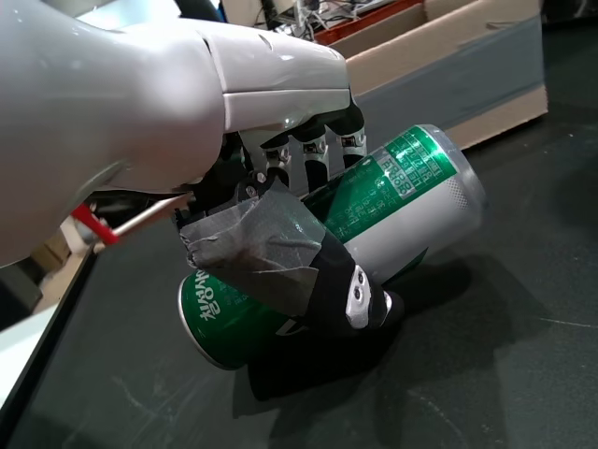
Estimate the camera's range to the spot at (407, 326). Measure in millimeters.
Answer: It's roughly 171 mm from the lens.
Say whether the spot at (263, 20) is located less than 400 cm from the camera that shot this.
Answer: Yes
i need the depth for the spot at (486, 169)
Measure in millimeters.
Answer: It's 255 mm away.
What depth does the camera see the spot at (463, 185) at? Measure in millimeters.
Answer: Maybe 147 mm.
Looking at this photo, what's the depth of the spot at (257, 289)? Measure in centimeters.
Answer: Roughly 12.3 cm.
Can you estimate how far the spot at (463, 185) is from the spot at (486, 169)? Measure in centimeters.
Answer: I get 12.7 cm.
